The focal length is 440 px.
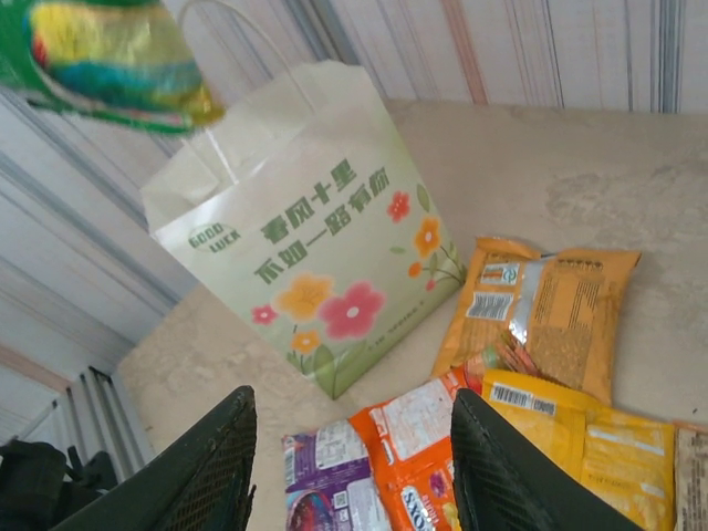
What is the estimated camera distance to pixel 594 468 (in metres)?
0.296

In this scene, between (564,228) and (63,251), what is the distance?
28.42 inches

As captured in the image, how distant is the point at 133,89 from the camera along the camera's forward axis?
16.0 cm

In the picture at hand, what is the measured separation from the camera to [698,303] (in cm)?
36.2

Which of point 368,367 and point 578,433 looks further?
point 368,367

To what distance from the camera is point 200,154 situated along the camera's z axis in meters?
0.429

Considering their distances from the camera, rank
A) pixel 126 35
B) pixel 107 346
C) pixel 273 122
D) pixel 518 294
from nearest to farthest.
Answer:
pixel 126 35
pixel 518 294
pixel 273 122
pixel 107 346

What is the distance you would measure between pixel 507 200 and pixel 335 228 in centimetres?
28.7

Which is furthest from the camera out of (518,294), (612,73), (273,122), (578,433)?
(612,73)

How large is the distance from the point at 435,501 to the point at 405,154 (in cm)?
27.7

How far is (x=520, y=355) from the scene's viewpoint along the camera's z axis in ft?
1.249

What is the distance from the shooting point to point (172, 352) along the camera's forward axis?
67.2 centimetres

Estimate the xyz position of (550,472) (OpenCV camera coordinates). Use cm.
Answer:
(2.9, 3.1, 6.3)

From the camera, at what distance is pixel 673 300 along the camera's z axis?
1.224 ft

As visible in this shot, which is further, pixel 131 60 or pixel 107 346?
pixel 107 346

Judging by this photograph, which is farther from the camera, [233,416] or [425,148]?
[425,148]

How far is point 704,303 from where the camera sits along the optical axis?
0.360 m

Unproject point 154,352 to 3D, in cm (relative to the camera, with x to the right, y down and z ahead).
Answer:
(-31.6, 14.3, 69.5)

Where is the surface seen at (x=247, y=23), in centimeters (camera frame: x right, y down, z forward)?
(-17.8, -40.9, 74.0)

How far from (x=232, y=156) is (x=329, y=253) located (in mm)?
179

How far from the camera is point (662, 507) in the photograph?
27.6 cm

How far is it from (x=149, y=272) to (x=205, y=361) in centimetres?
25.0

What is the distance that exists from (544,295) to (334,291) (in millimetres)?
187
